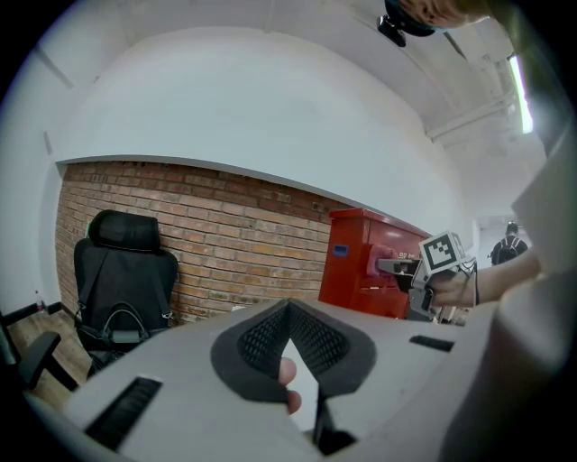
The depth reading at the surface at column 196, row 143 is 19 inches.
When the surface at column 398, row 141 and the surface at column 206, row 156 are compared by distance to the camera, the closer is the surface at column 206, row 156.
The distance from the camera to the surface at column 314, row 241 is 31 inches.
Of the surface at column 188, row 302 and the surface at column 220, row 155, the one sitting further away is the surface at column 188, row 302.
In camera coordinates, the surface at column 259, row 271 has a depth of 28 inches.
